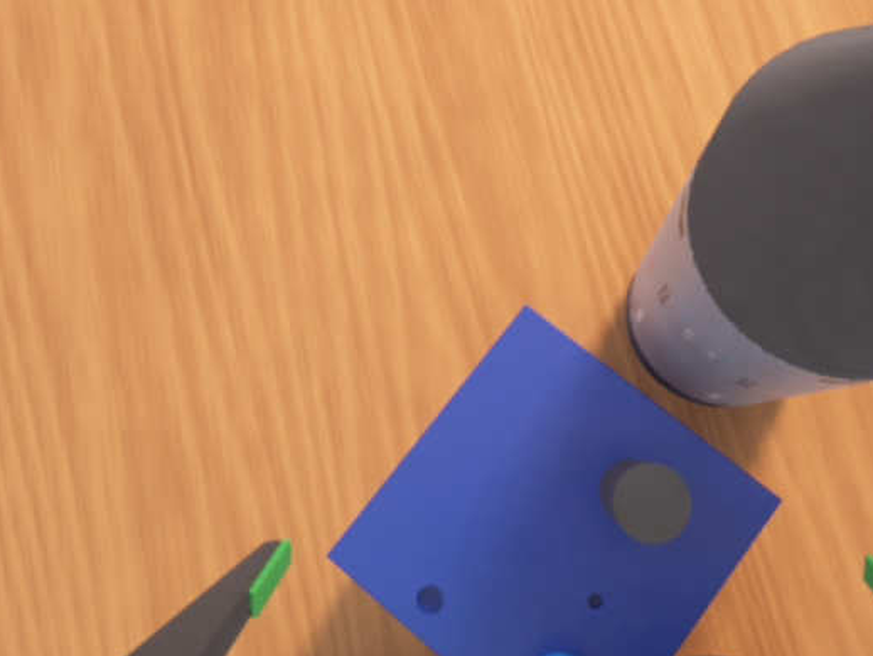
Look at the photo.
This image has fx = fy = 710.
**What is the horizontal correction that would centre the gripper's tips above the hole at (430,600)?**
4.1 centimetres

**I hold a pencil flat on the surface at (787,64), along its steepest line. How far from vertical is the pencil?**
29 degrees

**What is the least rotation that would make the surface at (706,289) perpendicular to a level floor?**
0 degrees

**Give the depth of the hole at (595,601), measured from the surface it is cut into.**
0.4 centimetres

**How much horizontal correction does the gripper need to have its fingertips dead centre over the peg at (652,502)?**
2.0 centimetres

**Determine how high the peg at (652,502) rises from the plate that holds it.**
3.7 centimetres

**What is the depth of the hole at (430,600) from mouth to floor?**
0.4 centimetres

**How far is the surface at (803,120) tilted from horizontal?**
61 degrees

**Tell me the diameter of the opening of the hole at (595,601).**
0.4 centimetres

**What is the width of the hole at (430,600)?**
0.7 centimetres

